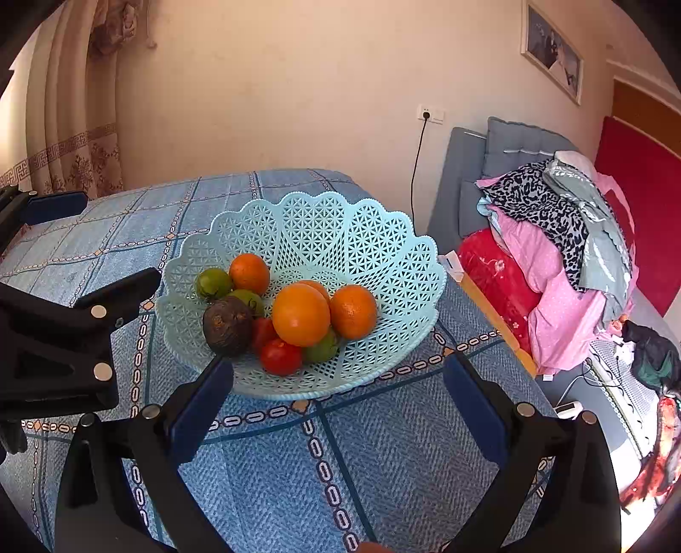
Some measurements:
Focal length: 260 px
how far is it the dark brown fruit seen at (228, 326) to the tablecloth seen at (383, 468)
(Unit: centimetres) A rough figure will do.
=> Taking depth into account, the dark brown fruit seen at (228, 326) and the tablecloth seen at (383, 468) are 13 cm apart.
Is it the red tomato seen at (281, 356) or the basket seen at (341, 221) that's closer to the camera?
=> In this photo, of the red tomato seen at (281, 356) and the basket seen at (341, 221), the one closer to the camera is the red tomato.
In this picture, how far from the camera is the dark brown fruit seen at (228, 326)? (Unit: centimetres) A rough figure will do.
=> Along the camera's viewing axis, the dark brown fruit seen at (228, 326) is 15 cm out.
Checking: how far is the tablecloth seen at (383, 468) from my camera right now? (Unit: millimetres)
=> The depth of the tablecloth seen at (383, 468) is 123 mm.
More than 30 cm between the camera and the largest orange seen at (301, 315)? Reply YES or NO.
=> NO
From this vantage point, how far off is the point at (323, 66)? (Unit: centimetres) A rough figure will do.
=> The point at (323, 66) lies at roughly 87 cm from the camera.
